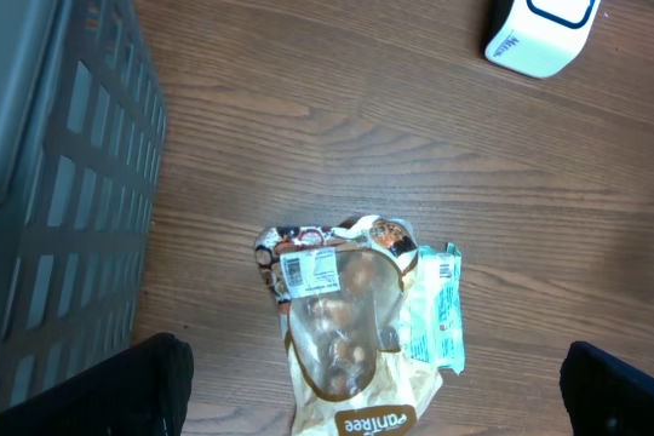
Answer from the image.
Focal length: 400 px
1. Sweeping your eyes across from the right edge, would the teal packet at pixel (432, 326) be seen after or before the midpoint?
before
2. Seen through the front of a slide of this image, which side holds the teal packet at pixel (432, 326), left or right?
right
